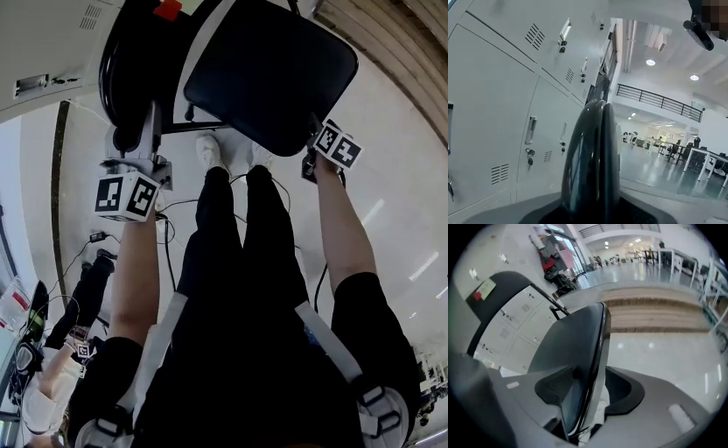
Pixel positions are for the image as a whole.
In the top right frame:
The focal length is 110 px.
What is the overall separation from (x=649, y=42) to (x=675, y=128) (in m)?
5.535

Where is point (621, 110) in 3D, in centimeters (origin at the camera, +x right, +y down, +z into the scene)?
(229.1, -19.3, 755.4)

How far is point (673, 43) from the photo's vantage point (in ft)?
15.837

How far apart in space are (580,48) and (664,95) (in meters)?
7.759

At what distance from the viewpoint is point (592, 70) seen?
898 millimetres

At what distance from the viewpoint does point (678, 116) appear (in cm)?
603.2

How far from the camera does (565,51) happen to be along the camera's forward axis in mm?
483

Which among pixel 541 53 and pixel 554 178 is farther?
pixel 554 178

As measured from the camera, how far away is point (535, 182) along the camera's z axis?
0.449m

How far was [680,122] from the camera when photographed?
604.9cm

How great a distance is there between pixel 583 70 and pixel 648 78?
7582mm

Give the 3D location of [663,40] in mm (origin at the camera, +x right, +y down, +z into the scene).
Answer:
(3104, -3216, 3980)

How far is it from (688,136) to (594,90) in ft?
24.031

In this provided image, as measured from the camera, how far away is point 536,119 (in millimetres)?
408

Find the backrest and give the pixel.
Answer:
(587, 164)

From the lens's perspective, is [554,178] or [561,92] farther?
[554,178]

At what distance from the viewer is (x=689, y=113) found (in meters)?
5.876
